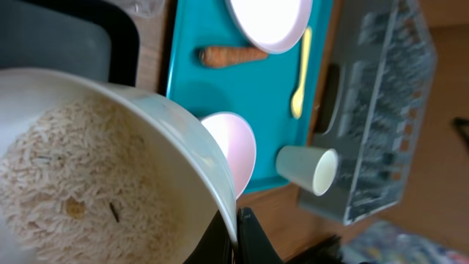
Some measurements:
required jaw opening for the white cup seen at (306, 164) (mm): 67
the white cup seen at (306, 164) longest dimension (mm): 102
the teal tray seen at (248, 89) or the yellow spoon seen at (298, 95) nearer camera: teal tray
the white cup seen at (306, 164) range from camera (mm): 377
